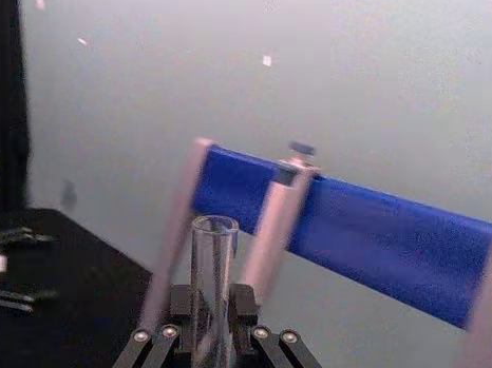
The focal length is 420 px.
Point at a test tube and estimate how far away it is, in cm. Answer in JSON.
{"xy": [208, 287], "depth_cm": 14.3}
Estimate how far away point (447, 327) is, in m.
0.384
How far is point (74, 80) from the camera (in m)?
0.821
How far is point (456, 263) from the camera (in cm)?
26.3
